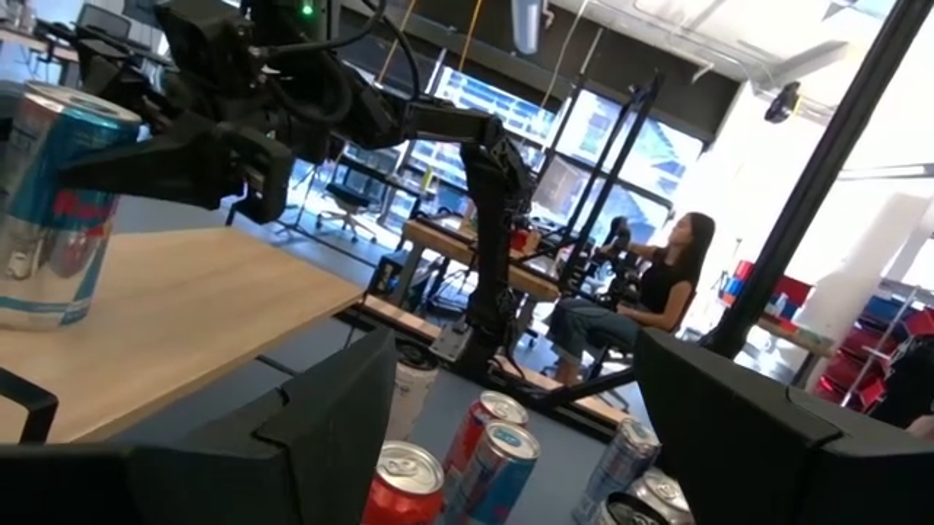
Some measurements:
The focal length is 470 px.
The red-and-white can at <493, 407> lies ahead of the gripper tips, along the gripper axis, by 12.4 inches.
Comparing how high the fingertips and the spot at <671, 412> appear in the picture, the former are higher.
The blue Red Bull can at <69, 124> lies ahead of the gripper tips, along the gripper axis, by 6.4 inches.
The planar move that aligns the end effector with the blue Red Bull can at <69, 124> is 8.9 inches to the left and 1.6 inches up.
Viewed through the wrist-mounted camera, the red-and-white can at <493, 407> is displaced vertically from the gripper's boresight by 9.8 inches down.
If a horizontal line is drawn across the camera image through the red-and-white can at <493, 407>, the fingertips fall above it.
